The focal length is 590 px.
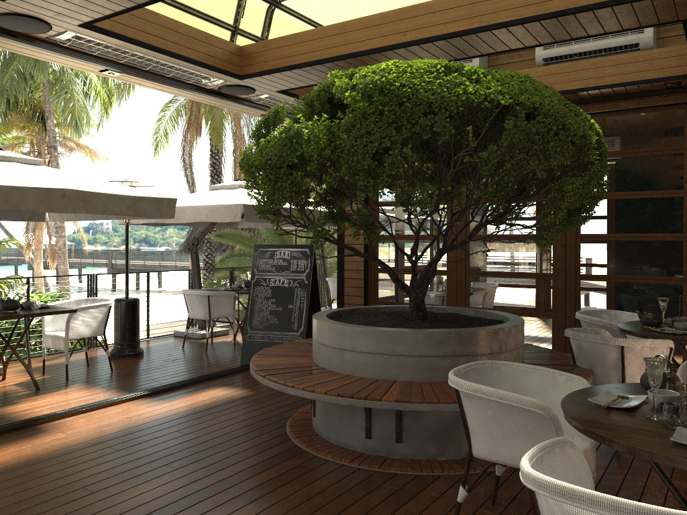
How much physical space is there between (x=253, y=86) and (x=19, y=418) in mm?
3622

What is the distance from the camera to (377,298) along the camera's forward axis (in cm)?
809

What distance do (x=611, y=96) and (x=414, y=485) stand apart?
185 inches

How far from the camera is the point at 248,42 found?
5.92m

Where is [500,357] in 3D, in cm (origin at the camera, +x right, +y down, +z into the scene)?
(105, 75, 400)

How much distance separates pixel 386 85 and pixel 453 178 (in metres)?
1.92

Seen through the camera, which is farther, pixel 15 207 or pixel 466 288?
pixel 466 288

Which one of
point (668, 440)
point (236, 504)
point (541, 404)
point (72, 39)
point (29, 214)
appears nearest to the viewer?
point (668, 440)

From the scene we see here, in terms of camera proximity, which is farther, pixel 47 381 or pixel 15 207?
pixel 47 381

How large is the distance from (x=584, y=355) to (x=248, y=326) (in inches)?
153

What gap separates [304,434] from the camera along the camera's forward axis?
432cm

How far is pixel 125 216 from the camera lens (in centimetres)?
660

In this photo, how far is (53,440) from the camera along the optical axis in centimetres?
423

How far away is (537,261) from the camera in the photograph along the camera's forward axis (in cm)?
692

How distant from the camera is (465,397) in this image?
280 centimetres

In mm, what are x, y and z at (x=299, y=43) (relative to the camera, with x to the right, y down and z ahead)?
(-390, -1794, 5276)

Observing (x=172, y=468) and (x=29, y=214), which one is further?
(x=29, y=214)

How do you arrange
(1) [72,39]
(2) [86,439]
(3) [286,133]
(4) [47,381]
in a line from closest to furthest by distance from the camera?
(3) [286,133], (2) [86,439], (1) [72,39], (4) [47,381]

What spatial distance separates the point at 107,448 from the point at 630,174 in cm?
565

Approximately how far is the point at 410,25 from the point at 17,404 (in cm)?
461

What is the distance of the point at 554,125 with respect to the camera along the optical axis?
339 centimetres

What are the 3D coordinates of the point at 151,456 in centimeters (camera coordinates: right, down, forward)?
(-127, 139, 393)

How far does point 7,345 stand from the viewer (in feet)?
18.8
